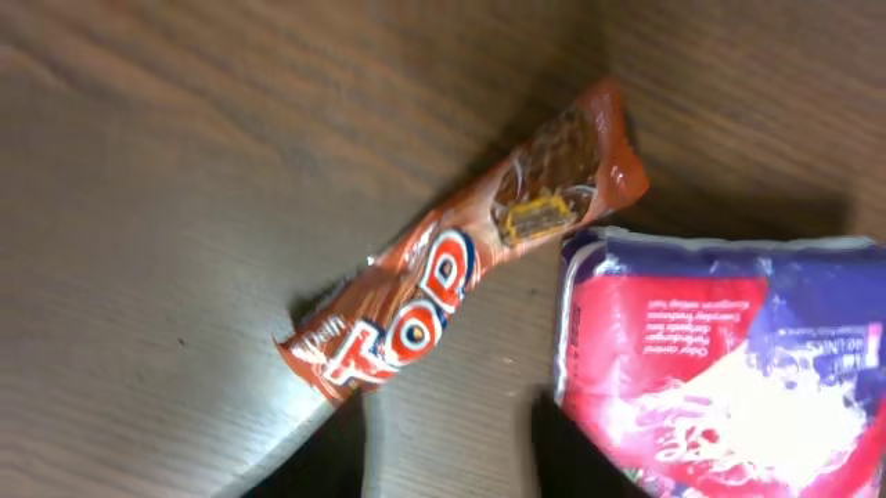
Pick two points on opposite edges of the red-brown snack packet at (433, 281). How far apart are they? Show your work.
True size ≈ 17.0 cm
Endpoints: (306, 380), (625, 134)
Size in pixels = √((625 − 306)² + (380 − 134)²) = 403 px
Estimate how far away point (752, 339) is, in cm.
15.5
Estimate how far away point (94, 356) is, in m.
0.201
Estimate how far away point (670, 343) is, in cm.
15.6
